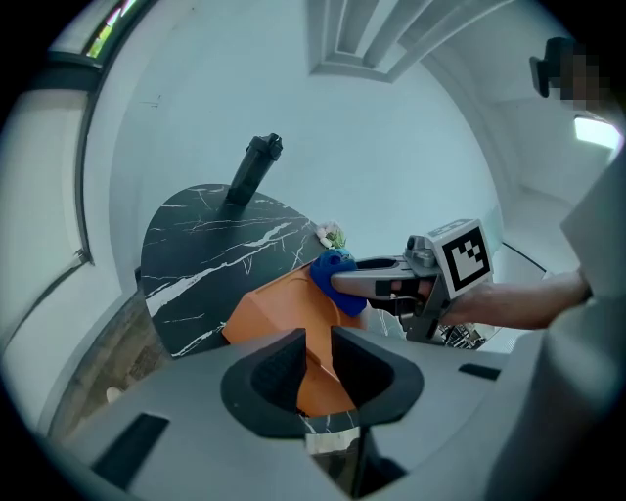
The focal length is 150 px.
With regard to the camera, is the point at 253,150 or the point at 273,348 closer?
the point at 273,348

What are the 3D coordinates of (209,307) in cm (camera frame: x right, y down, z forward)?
(-12.7, 6.5, 15.0)

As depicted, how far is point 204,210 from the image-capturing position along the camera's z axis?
10.68 inches

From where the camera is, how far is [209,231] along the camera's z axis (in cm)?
24.1

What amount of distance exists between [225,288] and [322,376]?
0.163 m

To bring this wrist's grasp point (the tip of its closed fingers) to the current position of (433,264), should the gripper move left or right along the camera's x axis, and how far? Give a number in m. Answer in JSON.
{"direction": "right", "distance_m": 0.124}

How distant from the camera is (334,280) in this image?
186mm

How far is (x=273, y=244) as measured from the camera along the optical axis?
359 millimetres

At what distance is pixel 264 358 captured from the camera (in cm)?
6.1

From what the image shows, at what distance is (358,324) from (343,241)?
48.0 centimetres

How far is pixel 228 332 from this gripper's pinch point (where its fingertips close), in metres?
0.108

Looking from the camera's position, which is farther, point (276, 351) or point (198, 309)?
point (198, 309)

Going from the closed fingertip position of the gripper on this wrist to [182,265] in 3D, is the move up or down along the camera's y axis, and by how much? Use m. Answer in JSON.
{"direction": "up", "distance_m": 0.037}

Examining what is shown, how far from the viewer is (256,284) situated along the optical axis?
0.754 feet

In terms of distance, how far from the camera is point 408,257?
0.610 feet

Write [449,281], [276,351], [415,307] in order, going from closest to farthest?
[276,351] < [449,281] < [415,307]

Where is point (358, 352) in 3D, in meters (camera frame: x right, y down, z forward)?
(0.025, 0.057, 0.074)

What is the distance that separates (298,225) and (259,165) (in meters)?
0.290

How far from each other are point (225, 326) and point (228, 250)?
14.7 cm

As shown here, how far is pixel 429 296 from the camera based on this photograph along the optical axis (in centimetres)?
13.0

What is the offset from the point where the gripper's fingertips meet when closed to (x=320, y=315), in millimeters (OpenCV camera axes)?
(-2, 20, 57)

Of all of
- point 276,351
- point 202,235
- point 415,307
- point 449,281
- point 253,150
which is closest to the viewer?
point 276,351

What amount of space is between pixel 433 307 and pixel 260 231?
37.4 cm

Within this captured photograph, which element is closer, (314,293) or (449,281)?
(449,281)

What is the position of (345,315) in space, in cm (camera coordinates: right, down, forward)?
(4.2, 8.7, 19.5)

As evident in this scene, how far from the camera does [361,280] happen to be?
16.6 centimetres

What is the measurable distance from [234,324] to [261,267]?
0.475 feet
